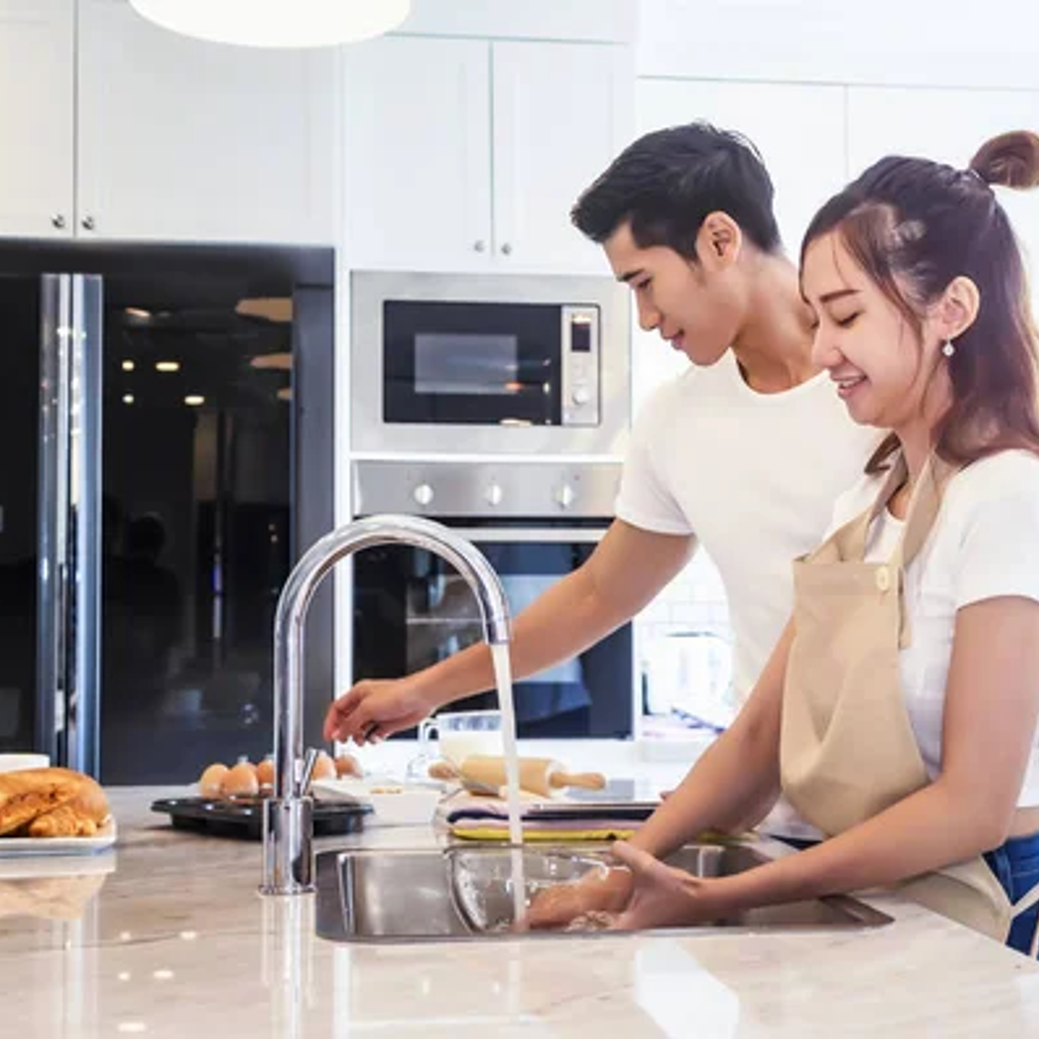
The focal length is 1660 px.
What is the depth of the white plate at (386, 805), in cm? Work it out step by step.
Edges: (314, 795), (441, 800)
Real span ≈ 14.9 cm
Span in pixels = √((441 − 314)² + (800 − 795)²) = 127 px
Depth = focal length × real span / span in pixels = 1660 × 14.9 / 127 = 194.8 cm
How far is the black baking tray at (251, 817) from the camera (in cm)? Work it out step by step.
Edges: (152, 811), (371, 811)
Real span ≈ 24.0 cm
Span in pixels = 371 − 152 = 219 px
Depth = focal length × real span / span in pixels = 1660 × 24.0 / 219 = 181.9 cm
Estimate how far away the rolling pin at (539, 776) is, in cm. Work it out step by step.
Edges: (456, 773), (604, 777)
Real span ≈ 17.9 cm
Span in pixels = √((604 − 456)² + (777 − 773)²) = 148 px
Depth = focal length × real span / span in pixels = 1660 × 17.9 / 148 = 200.8 cm
